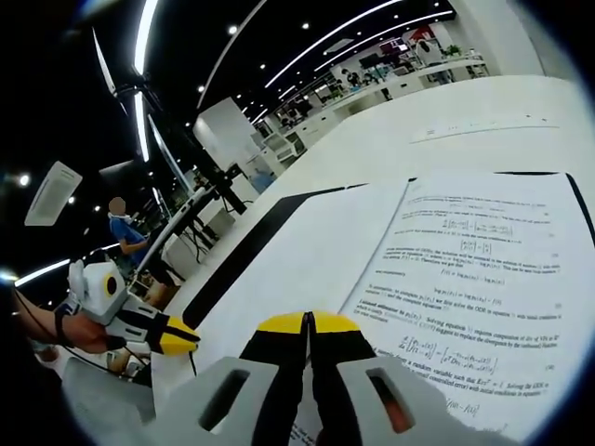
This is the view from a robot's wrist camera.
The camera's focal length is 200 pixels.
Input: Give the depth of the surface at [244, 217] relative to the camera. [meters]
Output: 0.513 meters
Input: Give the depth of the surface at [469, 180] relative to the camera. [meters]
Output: 0.131 meters
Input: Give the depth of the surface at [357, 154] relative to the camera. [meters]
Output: 0.367 meters
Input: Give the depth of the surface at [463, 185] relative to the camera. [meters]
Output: 0.133 meters
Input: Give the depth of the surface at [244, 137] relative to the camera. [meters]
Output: 4.024 meters
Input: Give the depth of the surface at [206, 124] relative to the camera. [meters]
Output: 3.622 meters
